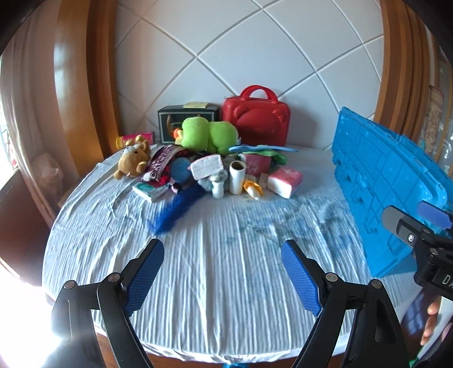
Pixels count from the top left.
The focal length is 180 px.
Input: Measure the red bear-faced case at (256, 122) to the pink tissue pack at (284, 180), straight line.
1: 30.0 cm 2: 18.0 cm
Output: 1
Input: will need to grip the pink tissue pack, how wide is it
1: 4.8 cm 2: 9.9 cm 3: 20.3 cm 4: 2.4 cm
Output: 2
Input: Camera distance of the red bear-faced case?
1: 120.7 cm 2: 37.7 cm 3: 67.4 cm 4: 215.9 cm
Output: 3
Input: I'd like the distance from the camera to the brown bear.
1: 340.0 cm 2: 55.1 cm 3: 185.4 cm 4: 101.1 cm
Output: 2
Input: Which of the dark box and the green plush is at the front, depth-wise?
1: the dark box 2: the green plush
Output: 2
